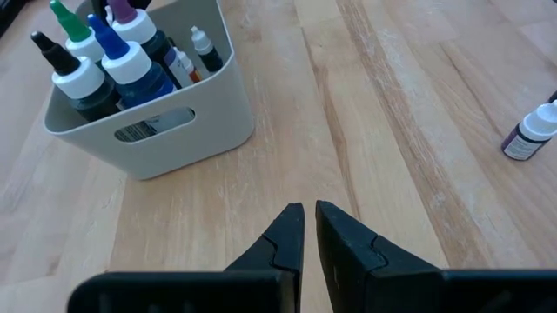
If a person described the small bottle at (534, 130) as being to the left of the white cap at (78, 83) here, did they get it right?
no
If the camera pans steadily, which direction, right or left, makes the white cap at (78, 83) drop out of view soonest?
right
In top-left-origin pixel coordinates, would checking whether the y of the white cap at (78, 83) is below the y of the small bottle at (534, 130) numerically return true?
yes
